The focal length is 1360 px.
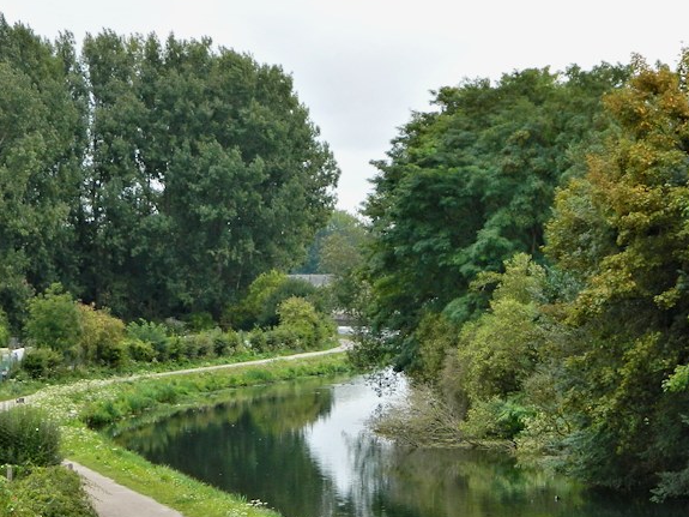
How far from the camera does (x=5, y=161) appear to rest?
2814 inches

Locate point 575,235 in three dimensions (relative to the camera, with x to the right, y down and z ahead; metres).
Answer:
(5.54, -0.55, 32.36)

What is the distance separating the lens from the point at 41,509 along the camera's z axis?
59.0 feet

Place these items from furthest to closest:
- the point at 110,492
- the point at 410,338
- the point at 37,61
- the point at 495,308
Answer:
1. the point at 37,61
2. the point at 410,338
3. the point at 495,308
4. the point at 110,492

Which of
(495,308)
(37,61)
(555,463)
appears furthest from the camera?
(37,61)

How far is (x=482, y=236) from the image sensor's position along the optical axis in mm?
48882

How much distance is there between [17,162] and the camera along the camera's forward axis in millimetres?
70903

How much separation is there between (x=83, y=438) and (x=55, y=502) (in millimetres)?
20948

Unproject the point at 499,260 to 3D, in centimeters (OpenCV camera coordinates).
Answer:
(560, 8, 4908)

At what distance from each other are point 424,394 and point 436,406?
1193mm

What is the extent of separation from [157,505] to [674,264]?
1229cm

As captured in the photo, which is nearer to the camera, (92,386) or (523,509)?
(523,509)

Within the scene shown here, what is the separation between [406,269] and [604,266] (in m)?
23.4

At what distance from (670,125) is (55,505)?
1745 cm

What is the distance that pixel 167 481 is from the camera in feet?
103

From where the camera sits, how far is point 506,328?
42063 millimetres

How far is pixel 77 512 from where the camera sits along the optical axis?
1913cm

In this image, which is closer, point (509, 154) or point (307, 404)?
point (509, 154)

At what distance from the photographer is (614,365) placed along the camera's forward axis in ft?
99.4

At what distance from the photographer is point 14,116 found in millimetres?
70824

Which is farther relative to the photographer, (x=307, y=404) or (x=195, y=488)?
(x=307, y=404)

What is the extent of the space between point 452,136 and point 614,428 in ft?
77.9

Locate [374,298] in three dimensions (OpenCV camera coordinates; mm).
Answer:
(1238, 1629, 56078)
